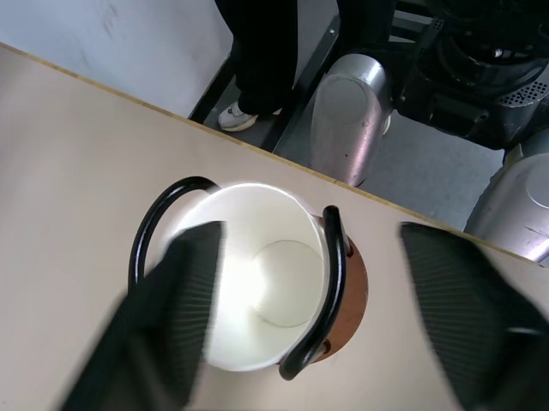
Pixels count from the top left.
Guess how far the spot at column 371, row 77 is from the lens. Give it in cm. Tell me briefly. -> Looks like 37.5 cm.
distance camera the spot at column 91, row 45
Give it in cm. Tell me briefly. -> 69.8 cm or so.
Tell me if the spot at column 481, row 114 is farther away than the spot at column 443, row 368. -> yes
Determine the distance from the spot at column 443, row 368 to the spot at column 188, row 392. Give it in cm. Answer in a sentence. -> My estimate is 6.0 cm.
From where this photo was taken, how far away is the spot at column 60, row 90? Give it in cm. Tell me briefly. -> Maybe 34.7 cm.
How much extra depth does the spot at column 177, row 77 have over the spot at column 188, row 392? Give it in cm. Tell me briefly. -> Something like 86.5 cm.
